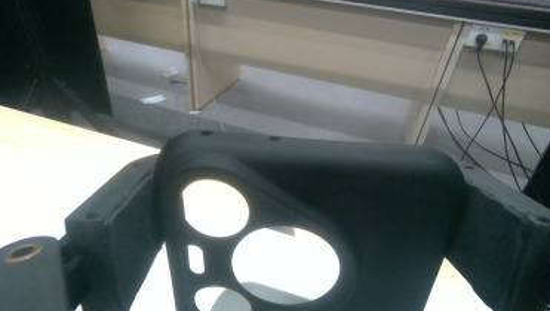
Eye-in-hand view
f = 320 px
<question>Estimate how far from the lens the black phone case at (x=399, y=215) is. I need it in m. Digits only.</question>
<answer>0.081</answer>
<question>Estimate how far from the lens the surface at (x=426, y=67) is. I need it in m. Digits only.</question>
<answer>1.364</answer>
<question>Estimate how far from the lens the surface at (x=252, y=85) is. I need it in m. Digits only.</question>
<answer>2.201</answer>
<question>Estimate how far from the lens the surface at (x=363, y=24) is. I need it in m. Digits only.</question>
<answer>1.339</answer>
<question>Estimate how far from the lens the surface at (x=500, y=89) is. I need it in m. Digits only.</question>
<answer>1.240</answer>
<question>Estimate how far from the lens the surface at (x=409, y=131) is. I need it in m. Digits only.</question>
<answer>1.623</answer>
